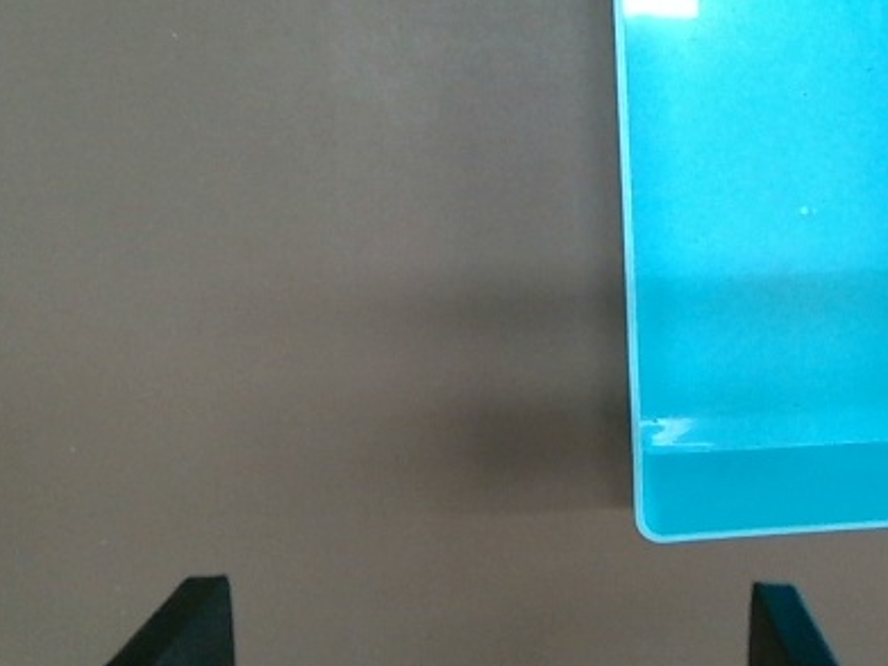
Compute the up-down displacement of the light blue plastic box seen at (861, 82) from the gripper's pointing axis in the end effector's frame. up 138 mm
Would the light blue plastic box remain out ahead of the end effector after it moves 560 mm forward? no
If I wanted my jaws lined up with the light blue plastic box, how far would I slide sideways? right 197 mm
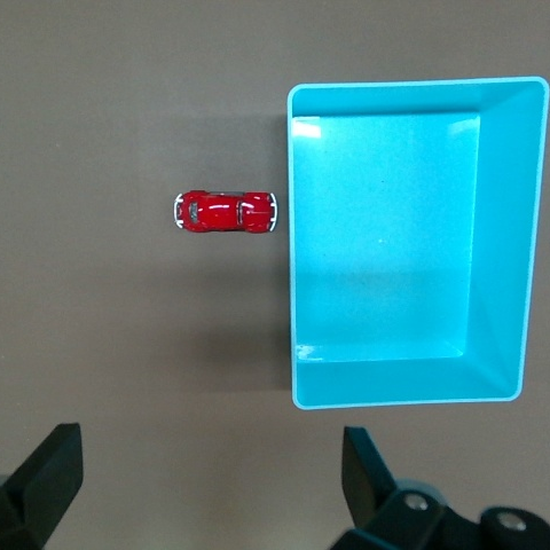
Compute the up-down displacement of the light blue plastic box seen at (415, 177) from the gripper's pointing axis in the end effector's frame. up 135 mm
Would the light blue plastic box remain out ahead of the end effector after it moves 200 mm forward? yes
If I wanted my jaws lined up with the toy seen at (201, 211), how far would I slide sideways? left 34 mm
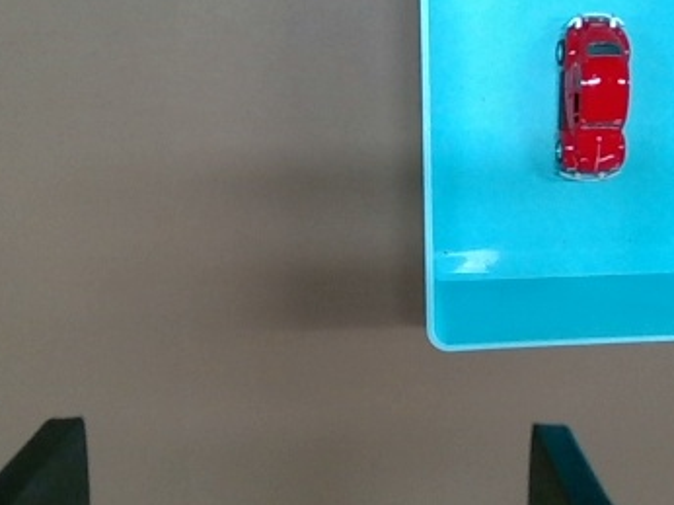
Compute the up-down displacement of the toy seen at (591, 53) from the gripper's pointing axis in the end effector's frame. up 97 mm
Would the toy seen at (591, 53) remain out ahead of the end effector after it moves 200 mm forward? yes
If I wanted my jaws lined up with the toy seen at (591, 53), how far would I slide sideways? right 165 mm
